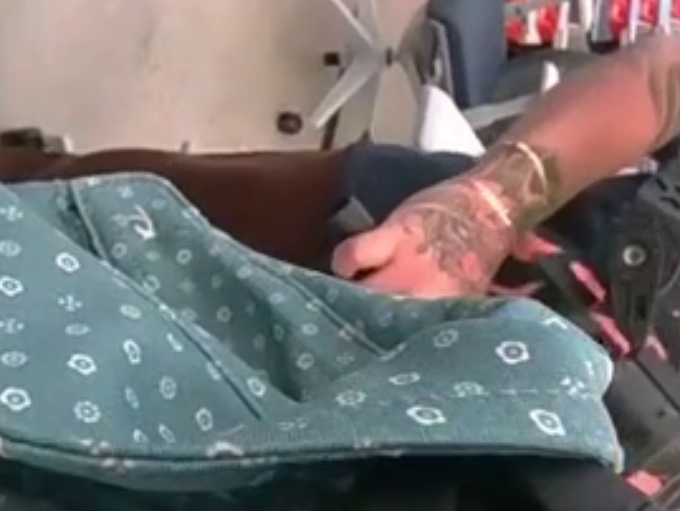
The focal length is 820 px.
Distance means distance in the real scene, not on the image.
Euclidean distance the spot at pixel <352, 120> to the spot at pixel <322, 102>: 10.7 cm
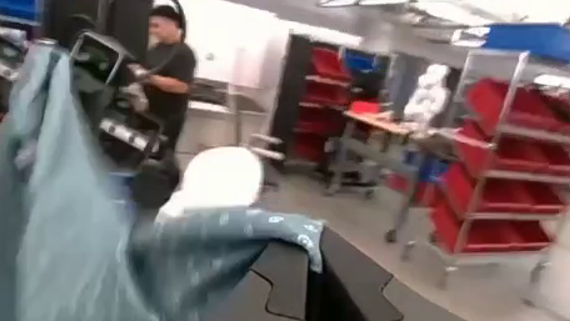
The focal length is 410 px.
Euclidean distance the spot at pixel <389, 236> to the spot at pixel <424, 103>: 126.0 cm
